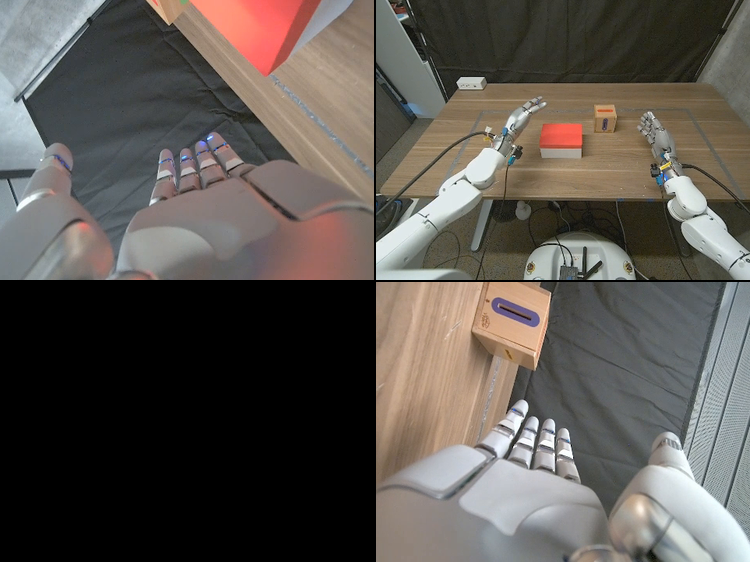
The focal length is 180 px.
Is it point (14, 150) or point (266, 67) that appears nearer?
point (266, 67)

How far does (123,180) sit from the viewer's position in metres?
0.741

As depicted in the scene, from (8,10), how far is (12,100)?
476mm

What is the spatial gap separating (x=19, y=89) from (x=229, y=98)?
1130 mm

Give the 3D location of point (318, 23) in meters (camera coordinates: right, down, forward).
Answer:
(0.096, -0.080, 0.157)

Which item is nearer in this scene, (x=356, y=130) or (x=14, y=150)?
(x=356, y=130)

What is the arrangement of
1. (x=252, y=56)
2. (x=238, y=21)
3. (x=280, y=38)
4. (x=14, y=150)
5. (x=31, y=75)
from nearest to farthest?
(x=280, y=38), (x=238, y=21), (x=252, y=56), (x=31, y=75), (x=14, y=150)

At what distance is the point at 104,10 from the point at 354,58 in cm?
95.3

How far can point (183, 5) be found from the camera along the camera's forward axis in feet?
1.093

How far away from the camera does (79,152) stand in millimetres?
797

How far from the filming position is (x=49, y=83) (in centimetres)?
86.3

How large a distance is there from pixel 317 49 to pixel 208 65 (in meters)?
0.476

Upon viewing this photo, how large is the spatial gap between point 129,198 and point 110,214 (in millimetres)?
120

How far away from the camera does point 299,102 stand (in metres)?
0.357

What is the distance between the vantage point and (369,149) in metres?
0.293

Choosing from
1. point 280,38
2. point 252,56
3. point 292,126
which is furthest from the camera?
point 292,126

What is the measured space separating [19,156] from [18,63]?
0.802 m

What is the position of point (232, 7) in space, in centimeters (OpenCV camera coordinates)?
(3.6, -10.0, 16.2)

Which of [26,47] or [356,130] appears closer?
[356,130]

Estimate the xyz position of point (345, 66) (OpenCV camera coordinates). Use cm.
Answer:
(16.8, -7.2, 23.0)

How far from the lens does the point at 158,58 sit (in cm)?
73.6

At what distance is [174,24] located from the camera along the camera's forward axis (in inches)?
28.88

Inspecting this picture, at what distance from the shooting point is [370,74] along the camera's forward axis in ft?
0.700
